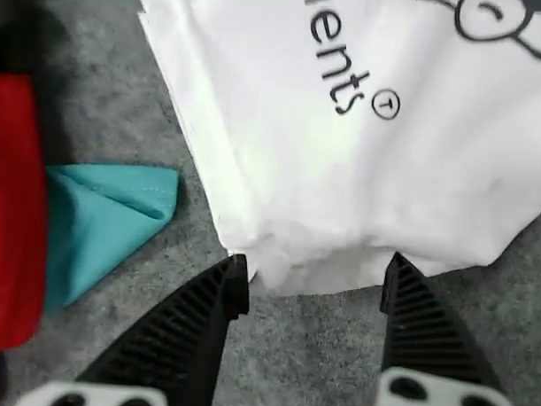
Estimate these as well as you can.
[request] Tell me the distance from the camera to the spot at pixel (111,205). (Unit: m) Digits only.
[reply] 0.169
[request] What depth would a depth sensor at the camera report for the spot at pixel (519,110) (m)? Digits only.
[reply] 0.157
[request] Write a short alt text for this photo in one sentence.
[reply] Two black gripper fingers reach toward folded fabric on a grey surface.
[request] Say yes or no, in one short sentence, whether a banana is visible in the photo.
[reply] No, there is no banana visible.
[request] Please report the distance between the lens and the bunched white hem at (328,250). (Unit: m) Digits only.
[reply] 0.155
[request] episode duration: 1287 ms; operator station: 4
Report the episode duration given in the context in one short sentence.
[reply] The episode duration is 1287 ms.
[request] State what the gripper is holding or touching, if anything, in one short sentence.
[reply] The gripper's fingers are at the edge of a white cloth with black print.
